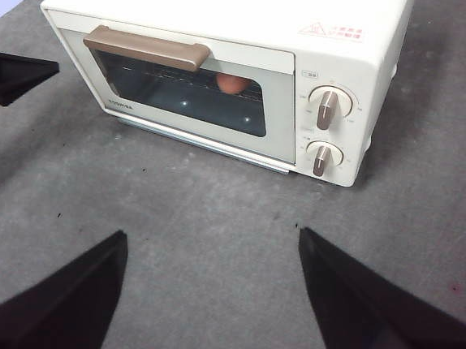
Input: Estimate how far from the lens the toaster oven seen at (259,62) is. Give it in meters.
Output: It's roughly 0.321 m from the lens.
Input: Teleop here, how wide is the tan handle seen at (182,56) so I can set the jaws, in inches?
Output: Somewhere near 1.0 in.
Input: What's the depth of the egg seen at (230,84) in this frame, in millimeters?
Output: The depth is 403 mm.
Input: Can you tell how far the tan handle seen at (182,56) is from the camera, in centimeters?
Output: Somewhere near 32.9 cm.
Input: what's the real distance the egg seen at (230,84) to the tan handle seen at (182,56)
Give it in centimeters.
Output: I get 8.9 cm.
